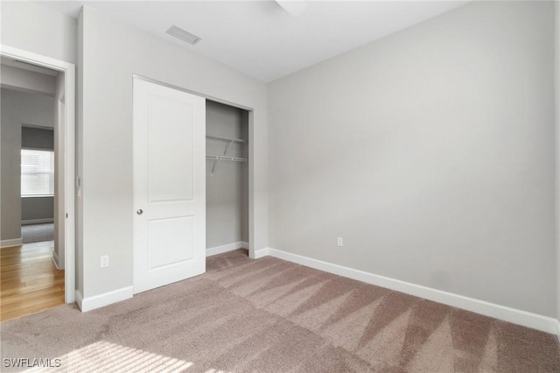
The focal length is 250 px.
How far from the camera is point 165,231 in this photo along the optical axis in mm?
2949

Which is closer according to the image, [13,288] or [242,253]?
[13,288]

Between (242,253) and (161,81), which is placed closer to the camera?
(161,81)

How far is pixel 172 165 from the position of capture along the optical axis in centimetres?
300

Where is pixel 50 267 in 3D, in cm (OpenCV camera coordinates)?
(-327, 115, 349)

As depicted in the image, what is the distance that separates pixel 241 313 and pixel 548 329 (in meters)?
2.49

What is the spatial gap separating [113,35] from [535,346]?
4.52 metres

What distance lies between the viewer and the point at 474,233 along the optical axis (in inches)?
89.3

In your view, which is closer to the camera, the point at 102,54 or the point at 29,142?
the point at 102,54

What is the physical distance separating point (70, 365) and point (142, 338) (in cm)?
42

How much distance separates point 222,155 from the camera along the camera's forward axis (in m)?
4.28

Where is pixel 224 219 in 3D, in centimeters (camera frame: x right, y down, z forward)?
(-97, 57, 429)

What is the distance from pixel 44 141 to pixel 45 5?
6.78m

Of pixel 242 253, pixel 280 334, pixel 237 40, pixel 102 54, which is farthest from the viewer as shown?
pixel 242 253

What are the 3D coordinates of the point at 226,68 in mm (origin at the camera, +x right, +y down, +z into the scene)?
(-773, -1691, 3527)

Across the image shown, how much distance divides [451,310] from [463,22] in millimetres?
2702

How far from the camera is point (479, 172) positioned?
2234 mm

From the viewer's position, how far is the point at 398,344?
181 cm

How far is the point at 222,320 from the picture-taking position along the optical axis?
7.02ft

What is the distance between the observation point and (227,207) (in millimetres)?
4355

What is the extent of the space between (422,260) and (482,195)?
0.85 metres

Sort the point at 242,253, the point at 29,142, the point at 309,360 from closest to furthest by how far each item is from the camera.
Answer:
1. the point at 309,360
2. the point at 242,253
3. the point at 29,142

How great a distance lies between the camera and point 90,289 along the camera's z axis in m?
2.33
